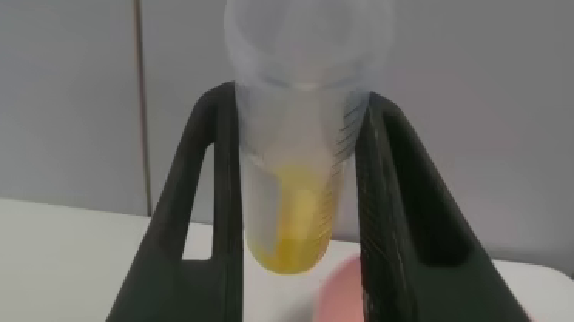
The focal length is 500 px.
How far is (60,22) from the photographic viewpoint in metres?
0.325

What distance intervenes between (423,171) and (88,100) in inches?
12.83

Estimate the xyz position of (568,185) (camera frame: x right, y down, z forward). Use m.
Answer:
(0.224, 0.019, 0.416)

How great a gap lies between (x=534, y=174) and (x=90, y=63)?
0.350 m

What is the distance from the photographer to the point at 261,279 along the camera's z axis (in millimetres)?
423

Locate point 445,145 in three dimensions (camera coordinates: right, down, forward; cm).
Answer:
(11.9, -1.2, 39.0)

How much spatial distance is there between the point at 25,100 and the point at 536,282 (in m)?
0.462

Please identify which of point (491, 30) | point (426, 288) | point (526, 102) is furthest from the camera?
point (526, 102)

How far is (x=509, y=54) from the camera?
33.6 cm

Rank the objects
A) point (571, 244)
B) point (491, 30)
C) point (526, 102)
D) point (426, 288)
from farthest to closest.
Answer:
point (571, 244) > point (526, 102) > point (491, 30) > point (426, 288)

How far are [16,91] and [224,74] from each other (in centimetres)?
16.3

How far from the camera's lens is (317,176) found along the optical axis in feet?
0.416

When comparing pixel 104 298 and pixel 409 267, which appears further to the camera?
pixel 104 298

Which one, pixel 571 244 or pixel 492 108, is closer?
pixel 492 108

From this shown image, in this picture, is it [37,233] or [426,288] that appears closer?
[426,288]

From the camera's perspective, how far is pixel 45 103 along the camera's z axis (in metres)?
0.371

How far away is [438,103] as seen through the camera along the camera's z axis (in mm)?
363

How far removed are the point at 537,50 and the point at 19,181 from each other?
421 millimetres

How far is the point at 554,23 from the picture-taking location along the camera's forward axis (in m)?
0.321

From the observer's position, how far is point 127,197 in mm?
438

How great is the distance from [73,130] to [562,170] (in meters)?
0.386

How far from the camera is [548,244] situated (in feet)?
1.527

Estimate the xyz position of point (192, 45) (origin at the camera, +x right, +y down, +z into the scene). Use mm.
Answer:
(-65, -79, 335)
